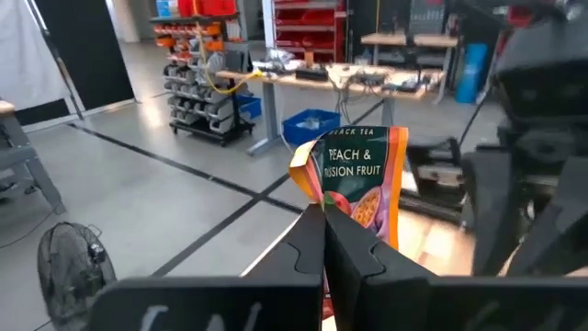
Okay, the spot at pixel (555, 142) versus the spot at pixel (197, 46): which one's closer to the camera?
spot at pixel (555, 142)

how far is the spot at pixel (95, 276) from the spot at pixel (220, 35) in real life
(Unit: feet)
7.4

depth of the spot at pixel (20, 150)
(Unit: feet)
6.4

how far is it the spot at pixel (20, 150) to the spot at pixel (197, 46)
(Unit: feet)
5.1

